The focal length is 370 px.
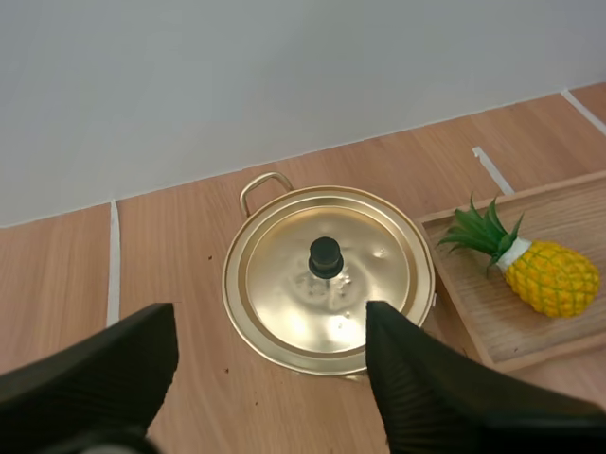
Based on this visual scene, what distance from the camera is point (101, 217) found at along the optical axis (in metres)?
0.450

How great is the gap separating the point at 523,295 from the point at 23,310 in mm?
500

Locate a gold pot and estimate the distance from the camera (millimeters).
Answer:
(328,275), 291 millimeters

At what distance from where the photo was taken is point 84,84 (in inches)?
12.95

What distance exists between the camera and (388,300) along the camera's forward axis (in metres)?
0.282

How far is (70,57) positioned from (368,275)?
309 mm

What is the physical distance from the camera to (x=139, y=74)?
336 mm

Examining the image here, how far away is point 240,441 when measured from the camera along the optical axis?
30.4cm

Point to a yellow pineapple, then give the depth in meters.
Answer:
[541,269], 0.298 meters

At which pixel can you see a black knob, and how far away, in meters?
(325, 255), 0.277 meters

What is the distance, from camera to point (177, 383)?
334 millimetres

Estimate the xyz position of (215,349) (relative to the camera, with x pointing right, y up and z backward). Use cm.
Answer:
(-9.0, -11.9, -34.8)

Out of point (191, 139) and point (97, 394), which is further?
point (191, 139)

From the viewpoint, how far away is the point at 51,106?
33.7 centimetres

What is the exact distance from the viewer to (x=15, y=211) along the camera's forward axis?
1.394ft

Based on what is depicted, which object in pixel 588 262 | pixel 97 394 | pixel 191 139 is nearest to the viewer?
pixel 97 394

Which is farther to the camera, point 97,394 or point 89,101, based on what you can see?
point 89,101

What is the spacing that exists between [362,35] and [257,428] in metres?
0.379

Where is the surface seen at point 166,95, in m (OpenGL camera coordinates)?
(-0.141, 0.128, -0.360)

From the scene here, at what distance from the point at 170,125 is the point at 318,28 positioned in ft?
0.593
